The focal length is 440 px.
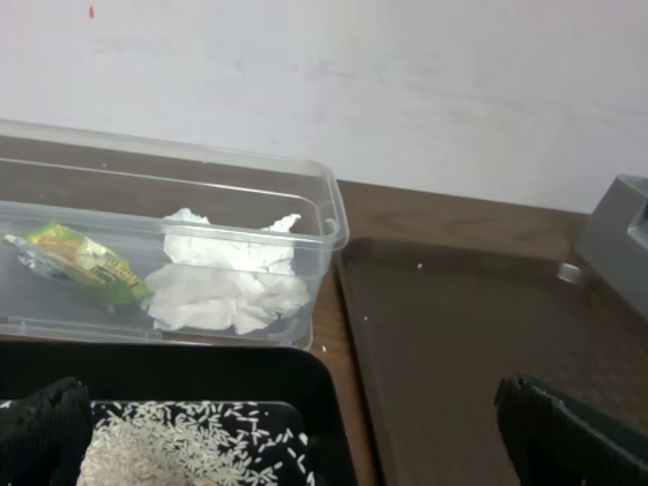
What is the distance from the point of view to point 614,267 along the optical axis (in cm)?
50.7

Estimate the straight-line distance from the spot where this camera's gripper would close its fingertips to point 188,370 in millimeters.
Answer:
191

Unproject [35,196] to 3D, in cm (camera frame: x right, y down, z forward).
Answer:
(-26.4, -4.3, 38.1)

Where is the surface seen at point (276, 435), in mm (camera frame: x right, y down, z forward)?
(-29, 117, 264)

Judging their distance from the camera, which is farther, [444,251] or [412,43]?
[412,43]

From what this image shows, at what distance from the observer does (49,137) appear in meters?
0.356

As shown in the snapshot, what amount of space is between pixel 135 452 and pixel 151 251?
0.373ft

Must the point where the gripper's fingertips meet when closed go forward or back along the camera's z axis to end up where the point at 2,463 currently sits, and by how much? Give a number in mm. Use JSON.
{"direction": "back", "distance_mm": 28}

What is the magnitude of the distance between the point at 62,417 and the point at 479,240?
516 mm

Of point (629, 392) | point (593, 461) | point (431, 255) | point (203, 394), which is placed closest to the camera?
point (593, 461)

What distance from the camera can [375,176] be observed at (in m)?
0.626

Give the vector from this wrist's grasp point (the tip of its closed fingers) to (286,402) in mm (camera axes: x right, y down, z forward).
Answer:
(-17, 71, 190)

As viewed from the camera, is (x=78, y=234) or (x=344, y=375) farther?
(x=344, y=375)

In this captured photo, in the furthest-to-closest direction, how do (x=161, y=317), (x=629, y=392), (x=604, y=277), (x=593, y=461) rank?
(x=604, y=277) → (x=629, y=392) → (x=161, y=317) → (x=593, y=461)

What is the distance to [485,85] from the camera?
575 mm

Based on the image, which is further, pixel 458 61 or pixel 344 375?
pixel 458 61

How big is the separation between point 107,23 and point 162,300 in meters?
0.380

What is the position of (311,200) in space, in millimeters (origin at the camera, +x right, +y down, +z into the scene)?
(-11, -36, 369)

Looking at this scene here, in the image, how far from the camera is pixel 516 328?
406mm

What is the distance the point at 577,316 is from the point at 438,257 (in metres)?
0.142

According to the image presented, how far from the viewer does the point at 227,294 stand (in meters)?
0.292

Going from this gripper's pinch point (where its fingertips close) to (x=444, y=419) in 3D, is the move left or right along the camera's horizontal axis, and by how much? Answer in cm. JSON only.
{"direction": "right", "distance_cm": 8.9}

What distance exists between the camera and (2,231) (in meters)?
0.251

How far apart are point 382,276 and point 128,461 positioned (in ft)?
0.907

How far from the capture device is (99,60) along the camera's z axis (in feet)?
1.657

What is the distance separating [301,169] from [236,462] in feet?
0.727

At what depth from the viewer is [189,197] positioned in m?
0.385
